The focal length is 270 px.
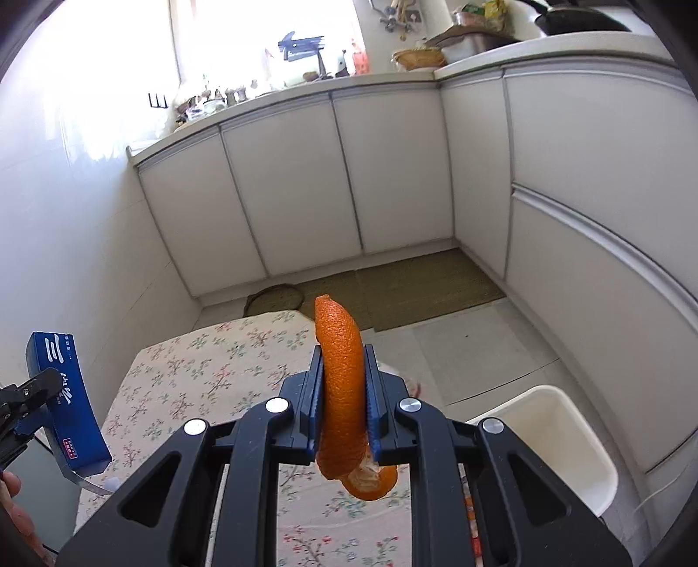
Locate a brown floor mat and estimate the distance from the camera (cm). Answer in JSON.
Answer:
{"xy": [415, 292], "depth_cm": 95.5}

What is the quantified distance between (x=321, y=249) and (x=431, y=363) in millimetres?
610

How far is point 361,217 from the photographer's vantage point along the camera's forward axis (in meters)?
0.998

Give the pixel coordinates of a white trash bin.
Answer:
[562, 441]

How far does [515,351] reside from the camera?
632 mm

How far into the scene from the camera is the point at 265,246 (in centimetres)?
101.6

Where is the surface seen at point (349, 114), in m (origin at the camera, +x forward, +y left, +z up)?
(0.785, -0.020, 0.595)

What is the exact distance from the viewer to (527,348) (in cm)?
62.7

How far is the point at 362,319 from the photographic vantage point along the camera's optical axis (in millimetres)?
896

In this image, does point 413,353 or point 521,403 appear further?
point 413,353

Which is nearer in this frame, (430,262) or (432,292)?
(432,292)

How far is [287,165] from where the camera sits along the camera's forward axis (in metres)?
0.860

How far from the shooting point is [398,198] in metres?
0.968

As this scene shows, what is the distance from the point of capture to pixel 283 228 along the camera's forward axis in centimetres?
98.6

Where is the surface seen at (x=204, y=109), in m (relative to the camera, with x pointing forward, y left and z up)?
(0.958, 0.672, 0.865)

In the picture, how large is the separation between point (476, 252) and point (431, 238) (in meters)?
0.221

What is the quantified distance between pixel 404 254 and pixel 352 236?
0.818 ft

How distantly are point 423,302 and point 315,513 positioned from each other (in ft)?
2.525

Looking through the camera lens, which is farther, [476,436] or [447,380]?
[447,380]
